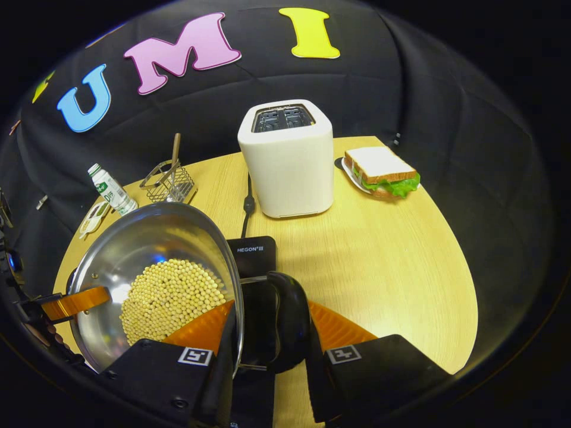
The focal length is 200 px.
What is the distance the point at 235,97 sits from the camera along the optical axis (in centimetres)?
50.1

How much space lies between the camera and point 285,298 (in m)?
0.121

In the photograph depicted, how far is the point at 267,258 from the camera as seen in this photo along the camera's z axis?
22.2 centimetres

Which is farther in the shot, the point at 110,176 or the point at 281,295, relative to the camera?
the point at 110,176

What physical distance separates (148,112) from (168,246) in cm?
62.5

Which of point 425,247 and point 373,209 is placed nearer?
point 425,247

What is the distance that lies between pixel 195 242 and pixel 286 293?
0.127 m

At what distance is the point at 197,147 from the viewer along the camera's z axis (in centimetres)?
62.2

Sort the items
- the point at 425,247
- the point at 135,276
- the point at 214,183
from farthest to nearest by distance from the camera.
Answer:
the point at 214,183 → the point at 425,247 → the point at 135,276

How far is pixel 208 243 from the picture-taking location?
0.181 metres

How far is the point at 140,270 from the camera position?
19.9 centimetres

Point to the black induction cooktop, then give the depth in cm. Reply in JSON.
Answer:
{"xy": [254, 254], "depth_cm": 22.7}

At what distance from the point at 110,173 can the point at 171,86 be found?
521mm

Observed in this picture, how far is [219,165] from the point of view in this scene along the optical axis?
50.1 centimetres

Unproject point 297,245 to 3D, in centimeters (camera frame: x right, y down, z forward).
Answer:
(1.8, 5.4, 28.5)

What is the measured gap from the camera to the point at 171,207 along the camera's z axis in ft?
0.614

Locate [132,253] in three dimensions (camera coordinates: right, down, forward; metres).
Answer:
(-0.213, 0.063, 0.198)

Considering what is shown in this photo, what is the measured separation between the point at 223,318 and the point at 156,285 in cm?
15.0
